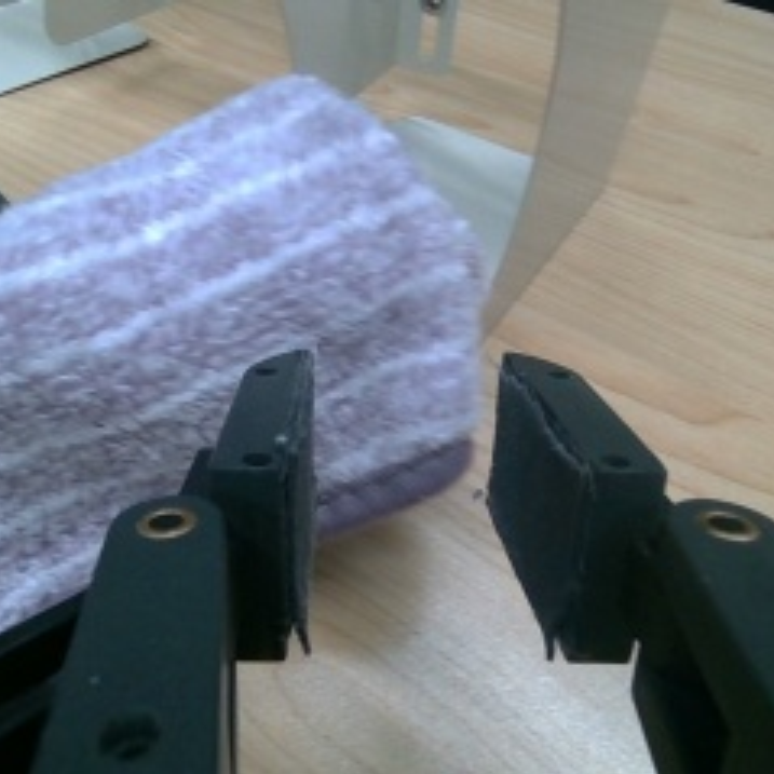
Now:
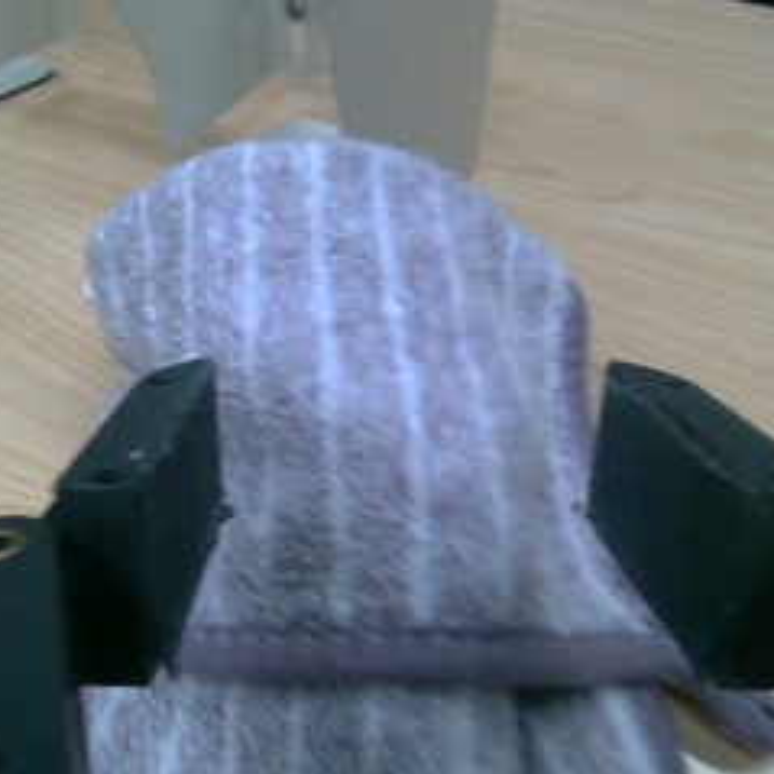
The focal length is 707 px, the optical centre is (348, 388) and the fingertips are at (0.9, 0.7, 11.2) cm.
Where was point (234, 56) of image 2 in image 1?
[362, 44]
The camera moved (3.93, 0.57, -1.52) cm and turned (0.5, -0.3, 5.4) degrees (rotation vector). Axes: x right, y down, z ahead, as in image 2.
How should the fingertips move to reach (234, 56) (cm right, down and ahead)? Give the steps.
Match in image 1: (362, 44)
Lens distortion: small
Corrected for the turn = (362, 44) rotated by (-0.5, 0.3, -5.4) degrees = (334, 52)
Shift in x = 334 - 234 = 100 px
Pixels from centre = 334 - 348 = -14 px
Depth = (focal length · move right - pixels from centre · move ahead) / shift = (707 · 3.93 - (-14) · (-1.52)) / 100 = (2778.51 - 21.28) / 100 = 2757.23 / 100 = 27.6 cm
Right of the camera = (x - centre x) · depth / focal length = (234 - 348) · 27.6 / 707 = -4.5 cm
Down from the camera = (y - centre y) · depth / focal length = (56 - 388) · 27.6 / 707 = -13.0 cm
Offset = (right, down, depth) - fingertips = (-4.5, -13.0, 27.6) - (0.9, 0.7, 11.2) = (-5.4, -13.7, 16.4) cm
Between the fingers? no
